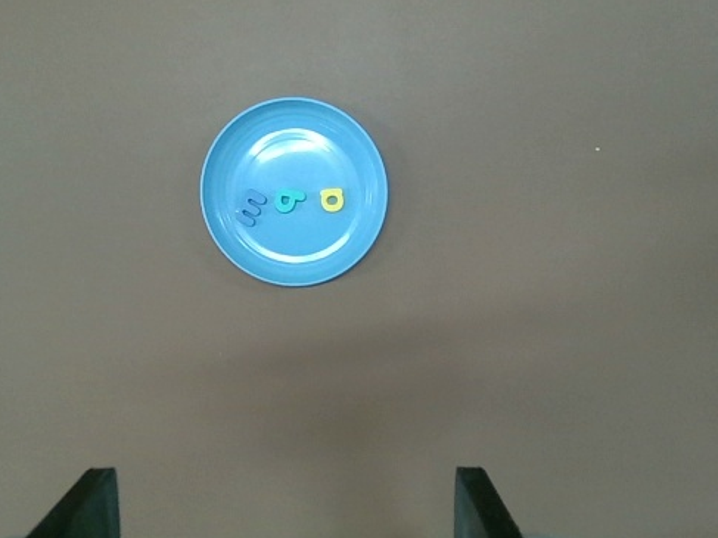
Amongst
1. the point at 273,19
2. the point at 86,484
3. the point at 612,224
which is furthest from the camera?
the point at 612,224

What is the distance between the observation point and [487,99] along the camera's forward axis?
0.615m

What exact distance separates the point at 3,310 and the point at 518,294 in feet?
1.928

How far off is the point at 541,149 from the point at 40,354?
0.612 metres

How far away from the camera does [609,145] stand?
0.628 metres

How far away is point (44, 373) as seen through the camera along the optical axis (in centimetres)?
64.6

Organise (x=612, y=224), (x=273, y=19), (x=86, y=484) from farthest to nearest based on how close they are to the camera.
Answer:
1. (x=612, y=224)
2. (x=273, y=19)
3. (x=86, y=484)

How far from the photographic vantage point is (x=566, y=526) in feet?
2.290

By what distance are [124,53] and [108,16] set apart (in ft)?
0.135

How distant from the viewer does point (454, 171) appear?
62.6cm

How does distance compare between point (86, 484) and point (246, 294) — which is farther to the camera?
point (246, 294)

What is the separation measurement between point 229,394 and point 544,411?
36.6cm

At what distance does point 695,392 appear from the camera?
0.676m

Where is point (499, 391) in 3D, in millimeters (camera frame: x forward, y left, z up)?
(668, -160, -141)

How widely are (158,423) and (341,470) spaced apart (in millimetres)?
223

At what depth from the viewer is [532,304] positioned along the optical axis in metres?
0.653

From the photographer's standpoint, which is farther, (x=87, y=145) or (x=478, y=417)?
(x=478, y=417)

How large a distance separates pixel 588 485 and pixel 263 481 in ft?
1.266

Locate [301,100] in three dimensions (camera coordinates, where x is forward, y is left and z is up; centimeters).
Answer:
(58.6, 6.0, 17.4)

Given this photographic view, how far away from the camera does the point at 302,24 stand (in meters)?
0.596

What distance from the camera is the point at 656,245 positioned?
647 millimetres

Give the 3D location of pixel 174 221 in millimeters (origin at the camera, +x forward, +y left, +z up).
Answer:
(624, 205, 52)
